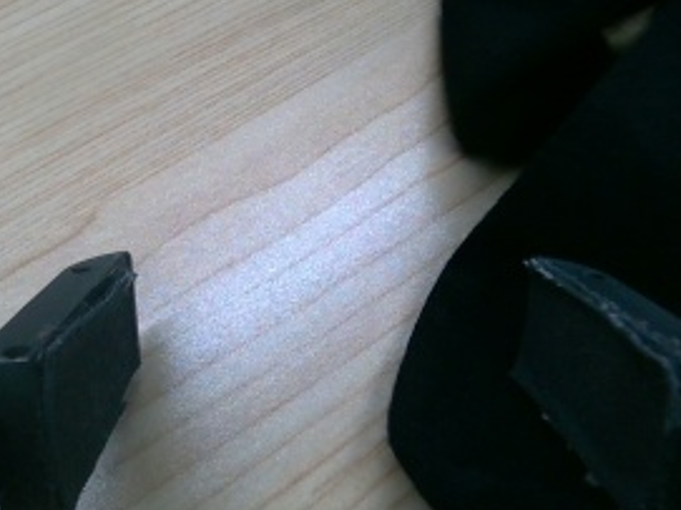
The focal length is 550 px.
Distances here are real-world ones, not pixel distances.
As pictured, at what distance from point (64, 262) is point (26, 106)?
4.8 centimetres

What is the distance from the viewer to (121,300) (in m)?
0.08

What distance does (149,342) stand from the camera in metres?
0.10

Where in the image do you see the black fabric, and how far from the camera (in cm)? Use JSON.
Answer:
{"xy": [647, 184], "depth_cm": 9.9}

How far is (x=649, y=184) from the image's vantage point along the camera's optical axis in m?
0.10

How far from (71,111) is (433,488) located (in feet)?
0.38

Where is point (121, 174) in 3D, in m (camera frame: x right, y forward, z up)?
(-0.050, 0.120, 0.018)

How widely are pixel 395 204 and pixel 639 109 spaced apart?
4.8 cm

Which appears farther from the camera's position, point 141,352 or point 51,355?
point 141,352

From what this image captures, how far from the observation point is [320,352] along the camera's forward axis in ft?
0.34

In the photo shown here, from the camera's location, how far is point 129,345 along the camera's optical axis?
0.09m

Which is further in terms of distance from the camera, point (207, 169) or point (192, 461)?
point (207, 169)

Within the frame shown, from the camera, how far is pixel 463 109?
0.14 meters

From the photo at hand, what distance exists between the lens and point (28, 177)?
0.12m

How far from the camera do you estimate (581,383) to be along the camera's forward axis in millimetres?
80

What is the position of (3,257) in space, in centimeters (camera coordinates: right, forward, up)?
(-7.1, 10.7, -0.1)

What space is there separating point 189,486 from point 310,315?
1.51 inches

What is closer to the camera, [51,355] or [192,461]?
[51,355]
